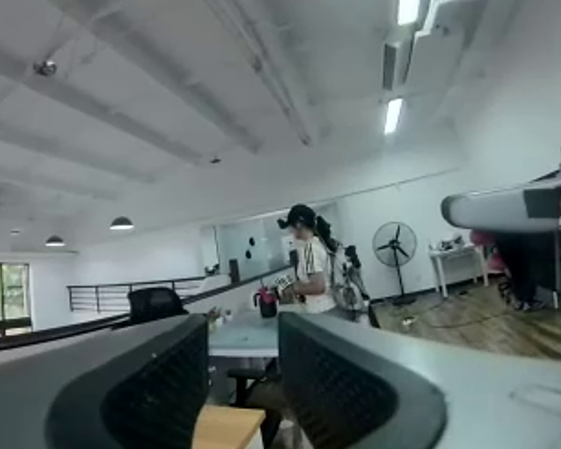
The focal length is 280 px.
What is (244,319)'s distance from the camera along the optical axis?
226.6 centimetres

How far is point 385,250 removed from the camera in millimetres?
5103

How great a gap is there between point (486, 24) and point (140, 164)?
6.740 meters

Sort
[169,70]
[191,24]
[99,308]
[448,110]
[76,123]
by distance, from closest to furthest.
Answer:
[191,24] → [169,70] → [76,123] → [448,110] → [99,308]

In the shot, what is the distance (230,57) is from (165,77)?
2.841 feet

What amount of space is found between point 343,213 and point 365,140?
1.621 m

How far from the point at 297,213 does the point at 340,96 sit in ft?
10.265

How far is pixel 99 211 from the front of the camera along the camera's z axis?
666.3cm

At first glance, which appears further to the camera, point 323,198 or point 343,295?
point 323,198

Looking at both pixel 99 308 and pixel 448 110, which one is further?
pixel 99 308

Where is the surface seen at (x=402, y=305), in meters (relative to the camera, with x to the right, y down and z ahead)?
(2.100, 1.414, 4.649)

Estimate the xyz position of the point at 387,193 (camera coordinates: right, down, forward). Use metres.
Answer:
(2.148, -0.586, 5.398)

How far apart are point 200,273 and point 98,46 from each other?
4.967 metres

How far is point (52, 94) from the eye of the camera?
2681 millimetres

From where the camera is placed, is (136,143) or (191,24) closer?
(191,24)

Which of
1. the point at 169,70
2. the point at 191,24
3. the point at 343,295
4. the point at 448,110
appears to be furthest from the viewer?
the point at 448,110

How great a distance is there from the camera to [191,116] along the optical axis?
14.284 ft

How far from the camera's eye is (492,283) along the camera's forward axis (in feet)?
14.330

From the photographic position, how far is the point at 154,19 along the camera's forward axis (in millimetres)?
2158

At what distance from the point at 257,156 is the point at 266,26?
3805mm

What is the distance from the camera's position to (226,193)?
20.192 feet

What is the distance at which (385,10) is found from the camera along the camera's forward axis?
2.417 metres

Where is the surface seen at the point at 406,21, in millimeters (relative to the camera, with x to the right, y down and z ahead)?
(1127, -1682, 1903)
